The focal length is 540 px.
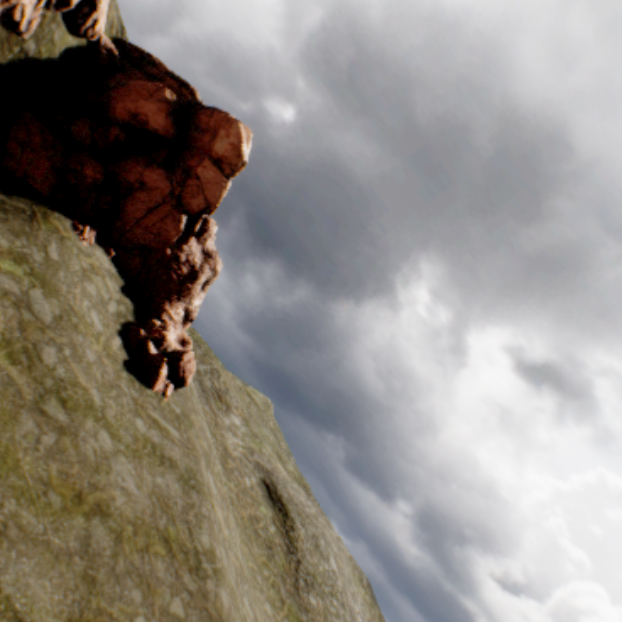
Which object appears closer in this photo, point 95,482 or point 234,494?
point 95,482

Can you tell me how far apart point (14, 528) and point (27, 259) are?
27.6ft

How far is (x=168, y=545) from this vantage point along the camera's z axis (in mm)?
16944

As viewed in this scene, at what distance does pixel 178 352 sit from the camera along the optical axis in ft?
78.1

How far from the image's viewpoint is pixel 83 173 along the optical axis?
22.1m

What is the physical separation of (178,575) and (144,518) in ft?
6.24

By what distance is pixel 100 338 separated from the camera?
65.3 feet

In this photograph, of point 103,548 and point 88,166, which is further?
point 88,166

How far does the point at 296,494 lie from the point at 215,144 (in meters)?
32.3

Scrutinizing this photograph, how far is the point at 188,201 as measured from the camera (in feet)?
80.1

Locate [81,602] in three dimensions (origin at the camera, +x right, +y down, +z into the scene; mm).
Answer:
(-4941, 6424, 13110)

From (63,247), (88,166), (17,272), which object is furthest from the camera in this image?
(88,166)

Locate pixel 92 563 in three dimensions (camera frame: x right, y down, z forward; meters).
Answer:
(-5.07, 5.97, 14.00)

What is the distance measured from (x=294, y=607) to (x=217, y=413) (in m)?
16.7

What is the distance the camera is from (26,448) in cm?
1411

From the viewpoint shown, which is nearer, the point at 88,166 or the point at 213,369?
the point at 88,166

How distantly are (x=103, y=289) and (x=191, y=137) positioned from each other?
8.07m

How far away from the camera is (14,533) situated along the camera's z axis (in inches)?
494

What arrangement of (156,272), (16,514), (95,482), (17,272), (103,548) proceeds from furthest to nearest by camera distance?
(156,272) → (17,272) → (95,482) → (103,548) → (16,514)

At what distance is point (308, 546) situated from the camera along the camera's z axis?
41741 mm

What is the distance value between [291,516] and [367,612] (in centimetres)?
1732

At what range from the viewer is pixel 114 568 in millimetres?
14534

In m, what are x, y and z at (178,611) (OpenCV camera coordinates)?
(-3.45, 8.07, 15.61)
